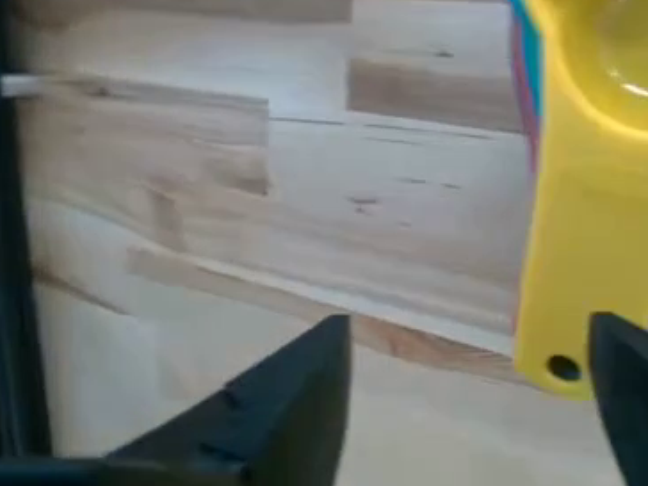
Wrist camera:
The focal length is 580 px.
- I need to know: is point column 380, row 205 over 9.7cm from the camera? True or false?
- true
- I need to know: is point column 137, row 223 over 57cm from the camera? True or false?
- false
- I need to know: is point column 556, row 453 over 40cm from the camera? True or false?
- false
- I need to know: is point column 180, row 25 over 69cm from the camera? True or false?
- false
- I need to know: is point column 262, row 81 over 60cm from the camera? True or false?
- false
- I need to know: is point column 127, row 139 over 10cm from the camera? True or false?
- true
